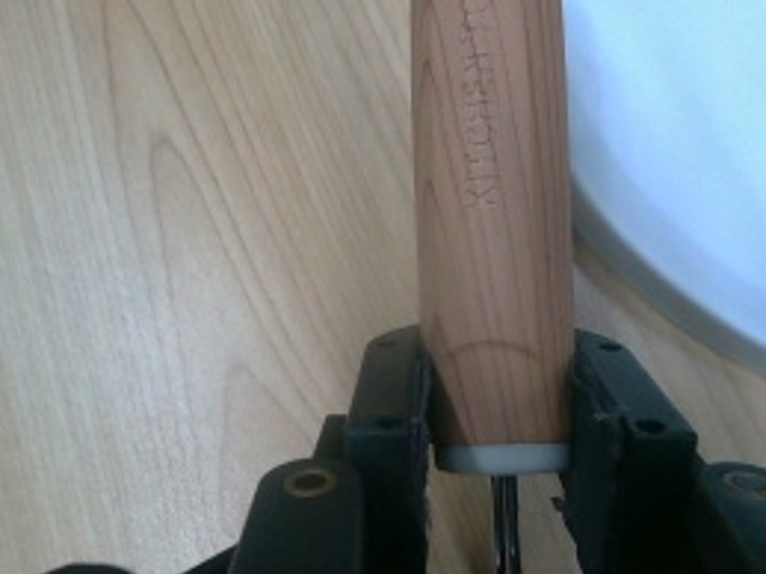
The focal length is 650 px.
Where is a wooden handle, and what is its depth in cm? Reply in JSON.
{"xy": [492, 223], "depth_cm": 9.4}
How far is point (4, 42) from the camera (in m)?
0.16
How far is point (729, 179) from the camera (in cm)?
14.7
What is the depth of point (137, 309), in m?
0.14
